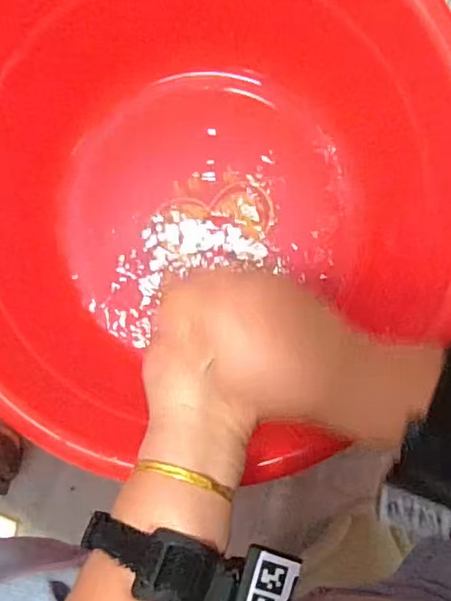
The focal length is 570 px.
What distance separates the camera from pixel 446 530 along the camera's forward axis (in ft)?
0.909

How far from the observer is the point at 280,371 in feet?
0.968

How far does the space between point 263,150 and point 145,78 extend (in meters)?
0.138

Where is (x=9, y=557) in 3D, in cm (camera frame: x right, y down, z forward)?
(-12.3, 15.0, 31.7)

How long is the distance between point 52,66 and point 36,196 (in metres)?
0.118

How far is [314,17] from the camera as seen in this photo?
53.1 centimetres

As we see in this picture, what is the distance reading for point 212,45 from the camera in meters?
0.595

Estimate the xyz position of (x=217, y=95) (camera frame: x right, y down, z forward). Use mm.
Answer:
(-5, -207, 630)

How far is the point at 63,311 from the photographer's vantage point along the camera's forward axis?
0.605 meters

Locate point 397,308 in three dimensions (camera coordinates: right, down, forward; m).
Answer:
(0.168, 0.012, 0.544)

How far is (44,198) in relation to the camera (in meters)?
0.604

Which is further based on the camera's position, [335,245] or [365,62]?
[335,245]

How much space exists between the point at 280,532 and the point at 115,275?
356mm

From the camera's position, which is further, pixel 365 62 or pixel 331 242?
pixel 331 242

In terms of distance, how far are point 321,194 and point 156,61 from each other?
0.210 m

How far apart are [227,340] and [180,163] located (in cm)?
40.7

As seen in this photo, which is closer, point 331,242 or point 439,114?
point 439,114

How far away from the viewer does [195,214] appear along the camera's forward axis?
64.4 centimetres

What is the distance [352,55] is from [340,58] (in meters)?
0.016

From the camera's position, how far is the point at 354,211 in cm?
62.1

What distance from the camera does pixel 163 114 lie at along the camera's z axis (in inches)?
24.92
